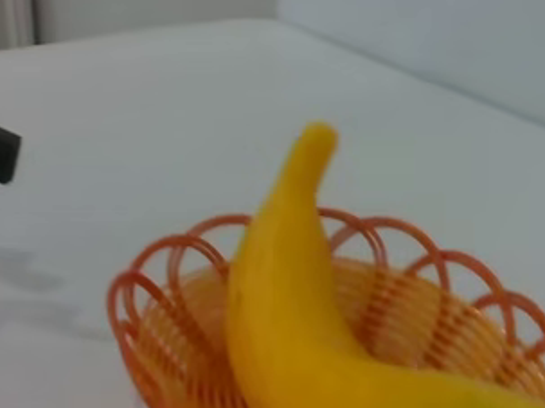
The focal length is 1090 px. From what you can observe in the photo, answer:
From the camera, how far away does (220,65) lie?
73.8 cm

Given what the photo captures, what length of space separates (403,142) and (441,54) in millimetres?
114

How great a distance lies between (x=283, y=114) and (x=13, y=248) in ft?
0.720

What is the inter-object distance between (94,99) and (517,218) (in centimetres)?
28.1

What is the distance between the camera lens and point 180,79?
0.707 meters

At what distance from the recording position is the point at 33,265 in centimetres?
45.9

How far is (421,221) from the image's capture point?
50.3 centimetres

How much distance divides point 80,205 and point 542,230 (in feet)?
0.699

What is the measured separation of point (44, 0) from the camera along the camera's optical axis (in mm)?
1715

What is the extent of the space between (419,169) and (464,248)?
92 millimetres

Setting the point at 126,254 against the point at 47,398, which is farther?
the point at 126,254

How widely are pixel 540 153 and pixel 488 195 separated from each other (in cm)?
6.8

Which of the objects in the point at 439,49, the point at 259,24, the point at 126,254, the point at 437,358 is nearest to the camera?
the point at 437,358

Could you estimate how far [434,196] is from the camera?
0.530 m

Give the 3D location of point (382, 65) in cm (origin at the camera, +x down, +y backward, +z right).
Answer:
(-9.3, -73.7, 7.4)

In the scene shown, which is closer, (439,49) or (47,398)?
(47,398)

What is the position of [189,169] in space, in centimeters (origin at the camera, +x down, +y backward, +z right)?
(-1.8, -56.0, -4.3)

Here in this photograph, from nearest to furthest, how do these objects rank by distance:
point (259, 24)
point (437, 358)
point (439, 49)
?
point (437, 358) → point (439, 49) → point (259, 24)

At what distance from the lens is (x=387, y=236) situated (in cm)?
48.7

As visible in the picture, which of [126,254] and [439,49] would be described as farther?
[439,49]

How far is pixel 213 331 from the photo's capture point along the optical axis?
37.8cm

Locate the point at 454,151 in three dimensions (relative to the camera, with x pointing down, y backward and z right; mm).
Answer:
(-28, -586, 96)

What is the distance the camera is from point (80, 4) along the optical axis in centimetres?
157.9
